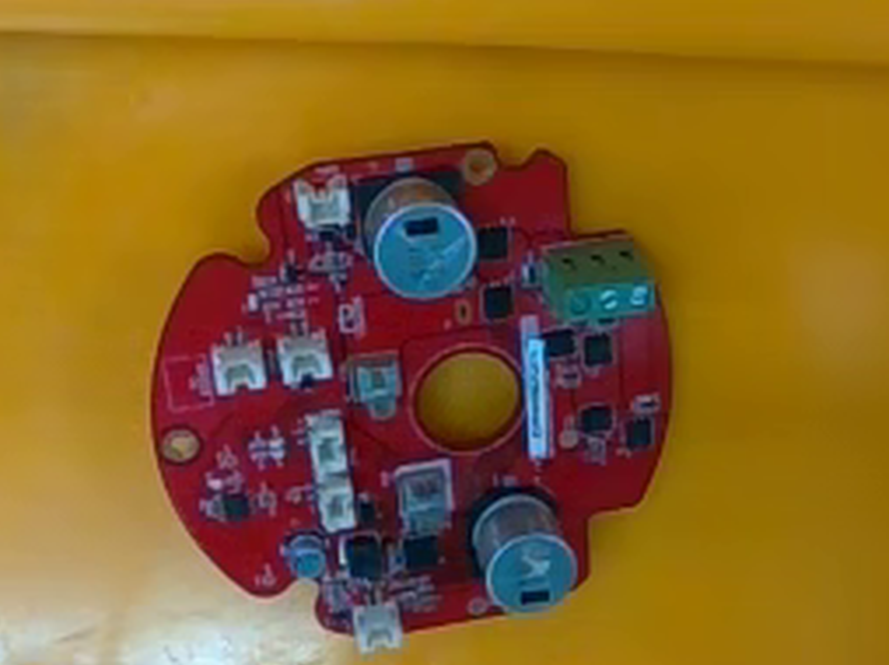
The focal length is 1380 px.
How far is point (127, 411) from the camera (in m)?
0.249
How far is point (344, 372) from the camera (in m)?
0.235
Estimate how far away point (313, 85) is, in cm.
22.8
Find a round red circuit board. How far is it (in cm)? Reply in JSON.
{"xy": [292, 414], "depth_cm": 23.6}
